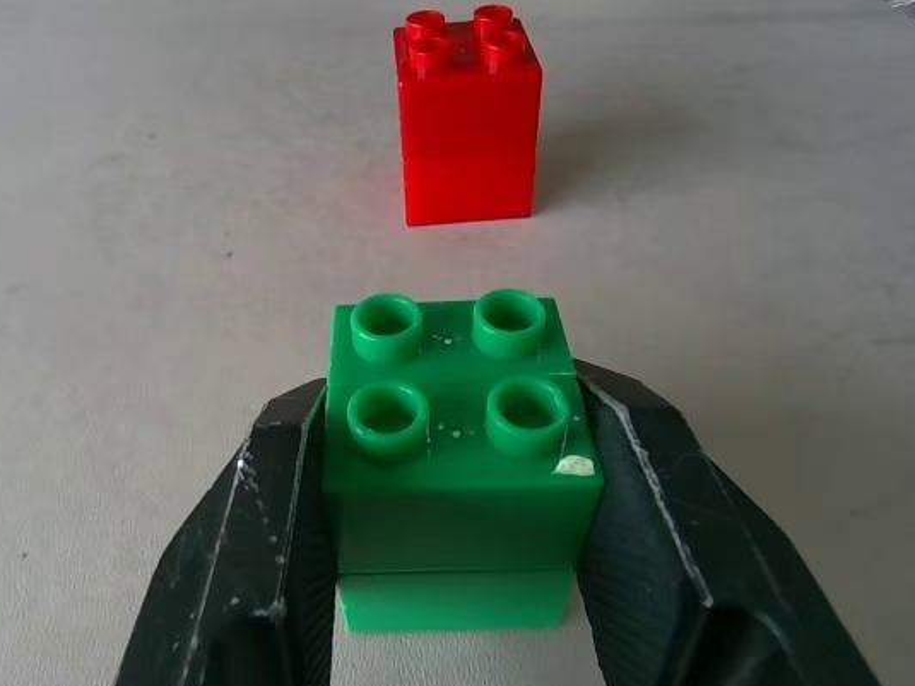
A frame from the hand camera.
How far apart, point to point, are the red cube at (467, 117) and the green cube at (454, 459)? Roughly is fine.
~4 in.
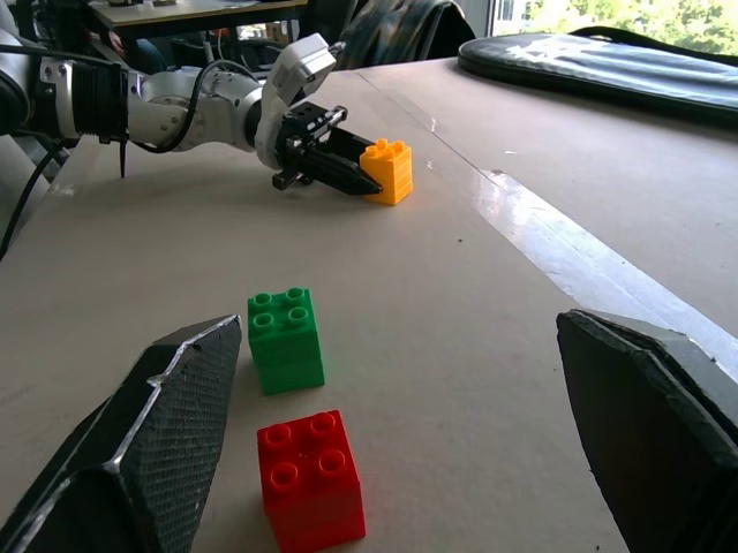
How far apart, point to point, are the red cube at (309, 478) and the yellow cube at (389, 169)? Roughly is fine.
~10 in.
